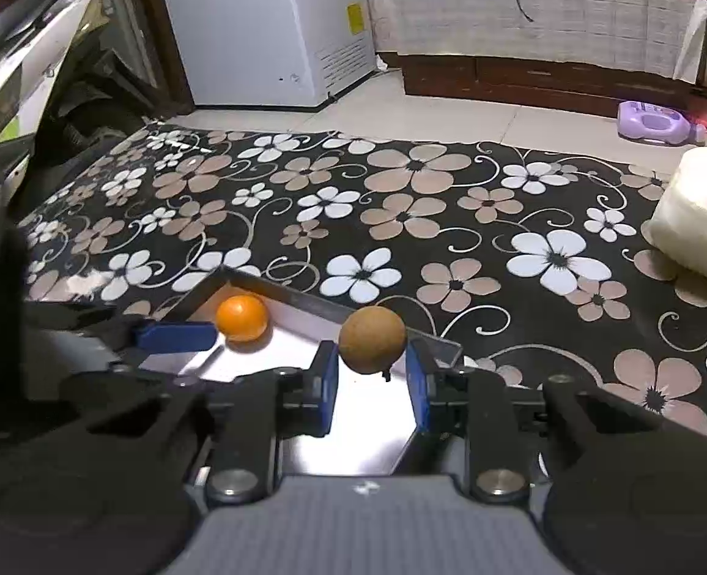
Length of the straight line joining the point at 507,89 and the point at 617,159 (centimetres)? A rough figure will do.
54 centimetres
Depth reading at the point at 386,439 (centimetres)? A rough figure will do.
23 centimetres
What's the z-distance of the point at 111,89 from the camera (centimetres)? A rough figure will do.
116 centimetres
